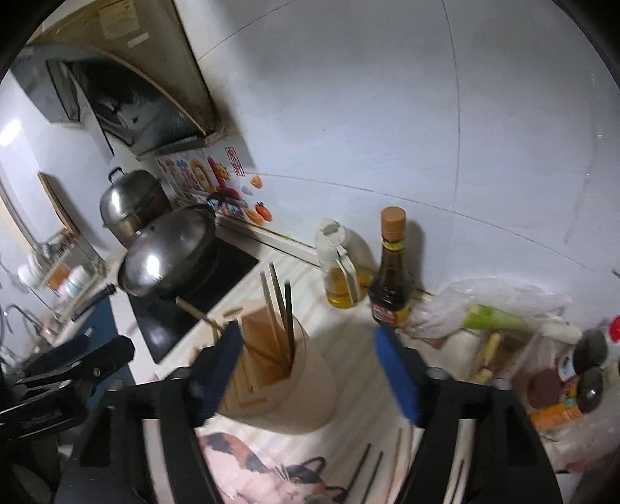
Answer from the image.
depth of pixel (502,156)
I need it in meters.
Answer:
about 0.177 meters
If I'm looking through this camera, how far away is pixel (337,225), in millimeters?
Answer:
about 394 millimeters
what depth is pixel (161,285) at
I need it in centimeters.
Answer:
about 49.1 centimeters
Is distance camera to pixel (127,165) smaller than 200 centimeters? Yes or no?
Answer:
yes
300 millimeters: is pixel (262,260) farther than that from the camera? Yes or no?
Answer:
yes
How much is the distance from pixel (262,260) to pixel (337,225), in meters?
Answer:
about 0.319 meters
